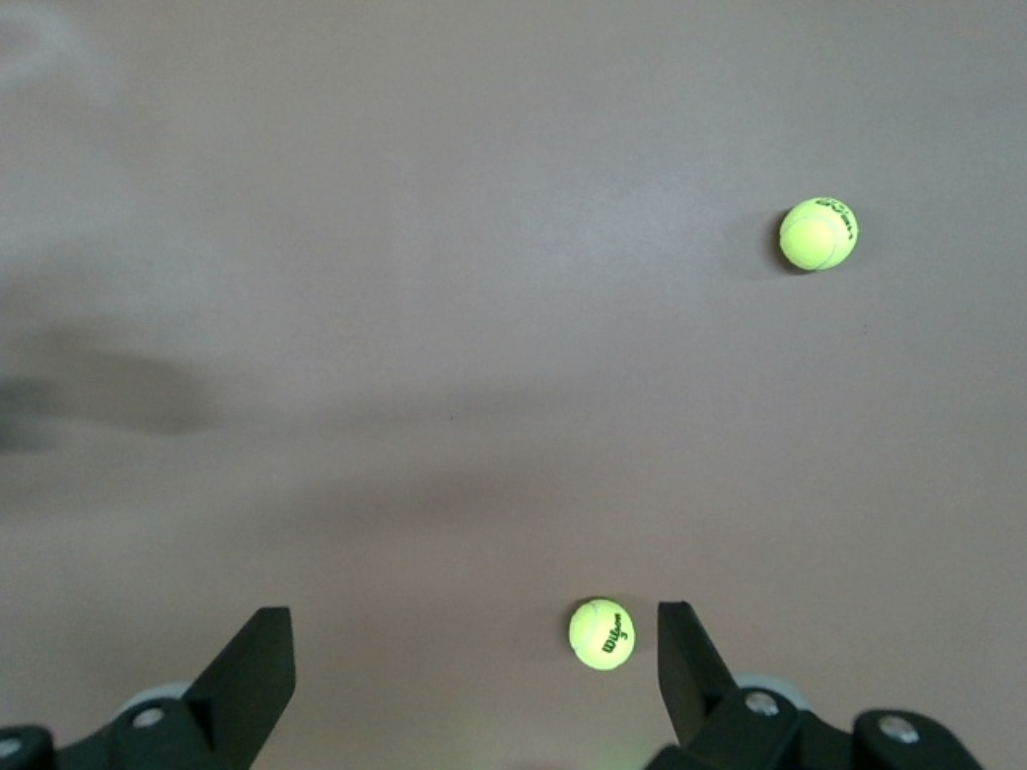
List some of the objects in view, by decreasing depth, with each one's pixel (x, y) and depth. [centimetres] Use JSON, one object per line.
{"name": "yellow tennis ball", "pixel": [600, 632], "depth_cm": 63.0}
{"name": "yellow tennis ball", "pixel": [817, 235], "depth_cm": 56.4}

